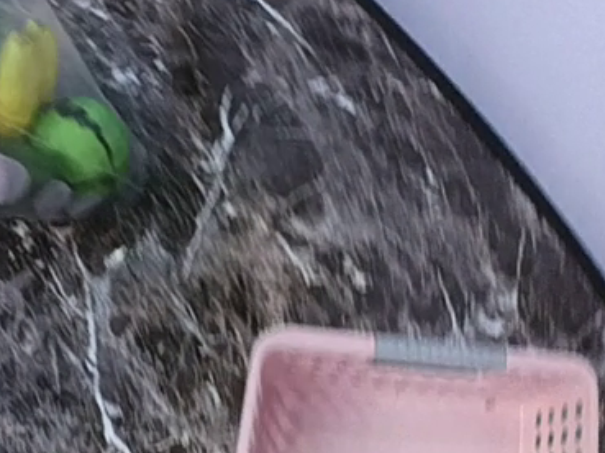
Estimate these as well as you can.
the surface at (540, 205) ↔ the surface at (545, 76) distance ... 10.8 centimeters
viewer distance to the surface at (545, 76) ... 42.0 centimeters
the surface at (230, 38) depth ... 49.0 centimeters
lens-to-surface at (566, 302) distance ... 41.6 centimeters
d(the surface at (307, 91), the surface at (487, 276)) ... 21.3 centimeters
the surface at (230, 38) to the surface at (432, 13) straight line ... 19.1 centimeters
